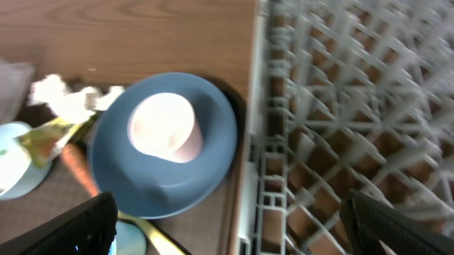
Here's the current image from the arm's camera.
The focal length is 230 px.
Input: If the cup should be pushed toward the carrot, do the fingers go on its left or right side in the camera image?
Output: Right.
Input: If tape were laid horizontally from the left edge of the picture, which would it reach using less tape, the cup or the carrot?
Output: The carrot.
Input: Say the dark blue plate near (158, 187) is blown rightward. Does it drift toward the edge or the middle of the image?
Output: The middle.
Input: Moving the dark blue plate near (158, 187) which way, left or right, would make it more off-centre in the picture?
Output: Left.
